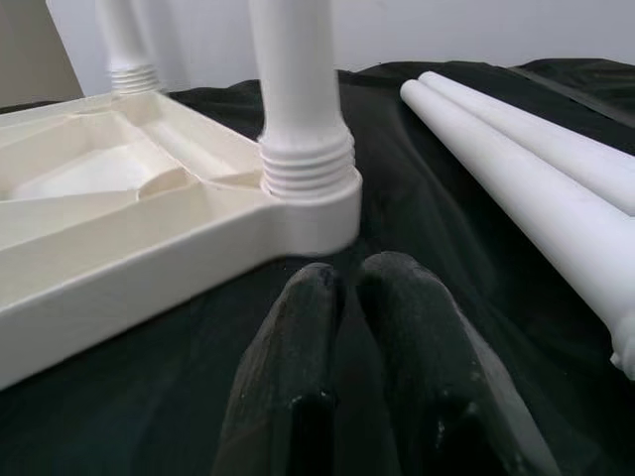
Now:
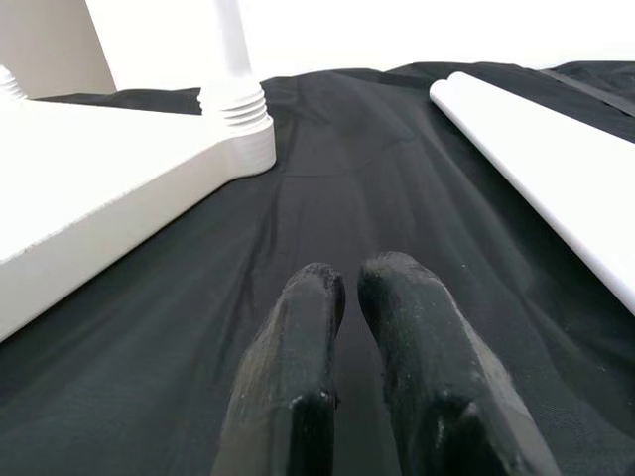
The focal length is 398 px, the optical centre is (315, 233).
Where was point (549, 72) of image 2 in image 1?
[518, 70]
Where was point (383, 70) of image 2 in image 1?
[354, 71]
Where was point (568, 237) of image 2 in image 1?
[537, 235]
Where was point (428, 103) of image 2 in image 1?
[400, 104]
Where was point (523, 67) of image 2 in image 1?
[493, 66]
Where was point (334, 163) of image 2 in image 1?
hidden
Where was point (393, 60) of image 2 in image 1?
[367, 61]
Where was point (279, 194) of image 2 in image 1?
hidden
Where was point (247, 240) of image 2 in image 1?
hidden
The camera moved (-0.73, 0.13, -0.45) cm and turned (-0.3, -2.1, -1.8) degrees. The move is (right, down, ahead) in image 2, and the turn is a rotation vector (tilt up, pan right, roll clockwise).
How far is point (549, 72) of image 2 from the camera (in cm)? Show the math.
Match in image 1: (518, 70)
Lens distortion: small
Corrected for the turn = (518, 70) rotated by (0.3, 2.1, 1.8) degrees = (542, 71)
Parallax in x = 542 - 549 = -7 px, too small to triangulate
Estimated depth ~ 41.9 cm
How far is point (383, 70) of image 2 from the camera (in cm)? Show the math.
Match in image 1: (354, 71)
Lens distortion: small
Corrected for the turn = (354, 71) rotated by (0.3, 2.1, 1.8) degrees = (374, 69)
Parallax in x = 374 - 383 = -9 px, too small to triangulate
Estimated depth ~ 44.4 cm
